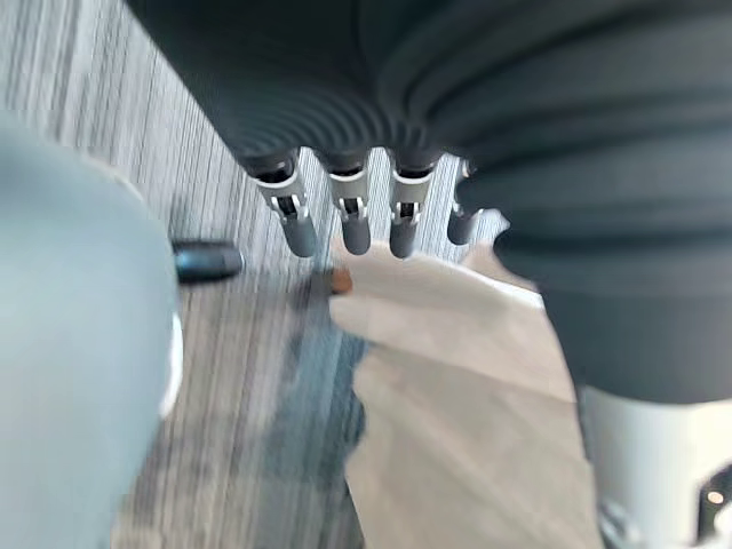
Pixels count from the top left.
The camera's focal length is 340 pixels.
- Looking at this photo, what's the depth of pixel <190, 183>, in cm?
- 51.6 cm.
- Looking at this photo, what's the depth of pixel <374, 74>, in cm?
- 6.1 cm.
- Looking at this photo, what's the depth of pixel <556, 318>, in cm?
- 6.7 cm.
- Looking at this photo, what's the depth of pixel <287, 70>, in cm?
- 6.4 cm.
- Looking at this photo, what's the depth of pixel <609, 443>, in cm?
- 6.8 cm.
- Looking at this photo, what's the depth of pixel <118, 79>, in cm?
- 46.5 cm.
